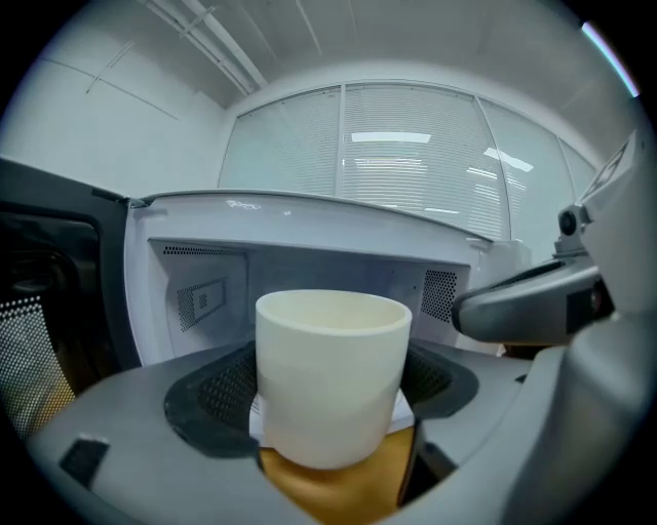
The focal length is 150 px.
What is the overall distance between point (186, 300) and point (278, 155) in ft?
4.195

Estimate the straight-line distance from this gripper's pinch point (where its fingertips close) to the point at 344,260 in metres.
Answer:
0.272

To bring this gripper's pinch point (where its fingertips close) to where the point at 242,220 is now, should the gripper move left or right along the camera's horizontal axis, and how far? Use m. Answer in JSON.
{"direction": "left", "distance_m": 0.061}

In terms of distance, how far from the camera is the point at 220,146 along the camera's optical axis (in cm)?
121.2

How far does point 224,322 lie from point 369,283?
32.1 centimetres

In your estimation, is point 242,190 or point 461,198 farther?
point 461,198

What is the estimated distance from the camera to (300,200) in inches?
3.60

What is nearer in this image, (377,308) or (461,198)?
(377,308)

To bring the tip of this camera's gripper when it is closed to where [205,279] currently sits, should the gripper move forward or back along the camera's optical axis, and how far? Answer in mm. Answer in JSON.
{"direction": "forward", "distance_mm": 97}

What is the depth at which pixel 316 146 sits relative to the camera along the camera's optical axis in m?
0.951

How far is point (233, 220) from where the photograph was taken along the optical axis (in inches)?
3.37

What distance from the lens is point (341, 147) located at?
89.8 centimetres

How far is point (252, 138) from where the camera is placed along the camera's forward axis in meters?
1.122

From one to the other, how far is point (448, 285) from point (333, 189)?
0.930 m

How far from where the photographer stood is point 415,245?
0.356 feet

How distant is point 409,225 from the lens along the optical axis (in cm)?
10.6

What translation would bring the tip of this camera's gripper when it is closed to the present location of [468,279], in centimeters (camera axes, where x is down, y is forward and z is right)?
(-3.7, 1.7, 13.6)

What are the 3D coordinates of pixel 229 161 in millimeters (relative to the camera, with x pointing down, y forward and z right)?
(-1003, 1202, -968)

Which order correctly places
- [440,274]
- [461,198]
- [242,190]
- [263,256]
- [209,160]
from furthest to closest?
1. [209,160]
2. [461,198]
3. [263,256]
4. [440,274]
5. [242,190]

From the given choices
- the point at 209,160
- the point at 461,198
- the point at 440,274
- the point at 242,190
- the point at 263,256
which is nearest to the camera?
the point at 242,190

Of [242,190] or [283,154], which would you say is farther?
[283,154]

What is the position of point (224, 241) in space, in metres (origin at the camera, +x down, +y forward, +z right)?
(-0.014, 0.087, -0.066)

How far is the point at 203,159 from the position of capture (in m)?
1.174

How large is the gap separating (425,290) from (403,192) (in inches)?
32.93

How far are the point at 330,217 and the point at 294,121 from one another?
1488 mm

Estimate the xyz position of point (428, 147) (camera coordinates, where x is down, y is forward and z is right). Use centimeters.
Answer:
(-74.4, 74.5, 63.8)

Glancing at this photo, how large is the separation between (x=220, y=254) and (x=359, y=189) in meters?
0.882
